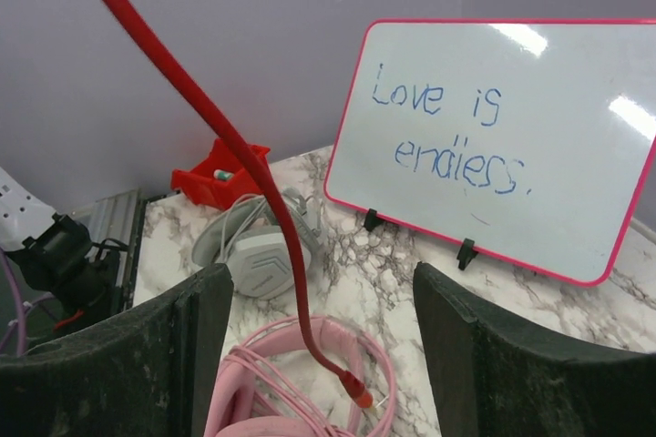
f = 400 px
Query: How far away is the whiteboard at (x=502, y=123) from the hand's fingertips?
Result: about 446 mm
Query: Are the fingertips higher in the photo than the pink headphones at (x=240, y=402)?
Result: yes
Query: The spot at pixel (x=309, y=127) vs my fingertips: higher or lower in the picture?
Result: higher
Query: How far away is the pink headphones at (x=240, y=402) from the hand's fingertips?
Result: about 300 mm
